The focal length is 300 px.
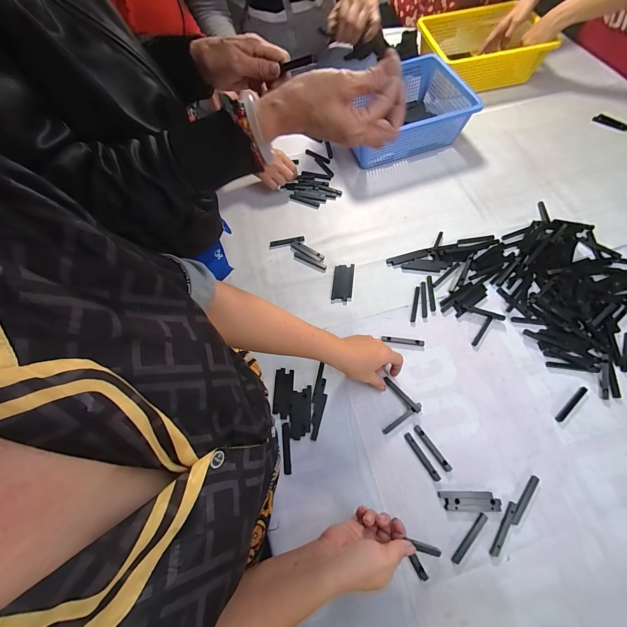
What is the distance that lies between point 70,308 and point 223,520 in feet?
0.586

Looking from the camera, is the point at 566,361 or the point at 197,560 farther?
the point at 566,361

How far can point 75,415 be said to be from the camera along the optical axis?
0.536 ft

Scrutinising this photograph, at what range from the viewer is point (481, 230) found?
64.0 cm

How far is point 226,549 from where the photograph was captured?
0.211 metres

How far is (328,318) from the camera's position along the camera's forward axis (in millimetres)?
575

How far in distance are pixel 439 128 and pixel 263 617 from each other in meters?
0.905

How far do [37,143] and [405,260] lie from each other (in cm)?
56.2

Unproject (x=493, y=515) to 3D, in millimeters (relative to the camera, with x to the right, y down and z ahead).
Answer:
(257, 288, 421)

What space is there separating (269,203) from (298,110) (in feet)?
1.556

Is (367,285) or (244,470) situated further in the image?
(367,285)

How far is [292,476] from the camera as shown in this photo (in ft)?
1.518

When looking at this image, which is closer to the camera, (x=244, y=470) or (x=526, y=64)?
(x=244, y=470)

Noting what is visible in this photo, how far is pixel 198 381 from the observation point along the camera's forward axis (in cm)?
24.0

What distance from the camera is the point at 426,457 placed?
1.495 ft

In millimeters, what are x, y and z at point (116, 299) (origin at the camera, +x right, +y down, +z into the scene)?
(-145, -11, 217)

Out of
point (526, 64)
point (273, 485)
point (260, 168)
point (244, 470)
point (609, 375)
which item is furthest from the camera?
point (526, 64)

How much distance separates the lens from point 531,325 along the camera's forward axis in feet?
1.760

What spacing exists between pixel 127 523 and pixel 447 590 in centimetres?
43.4

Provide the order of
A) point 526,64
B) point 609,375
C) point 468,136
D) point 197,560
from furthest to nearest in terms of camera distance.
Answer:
point 526,64 → point 468,136 → point 609,375 → point 197,560

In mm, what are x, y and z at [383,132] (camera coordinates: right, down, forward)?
(71, -185, 302)

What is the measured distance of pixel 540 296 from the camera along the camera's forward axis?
1.810 ft

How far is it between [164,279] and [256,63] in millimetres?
305
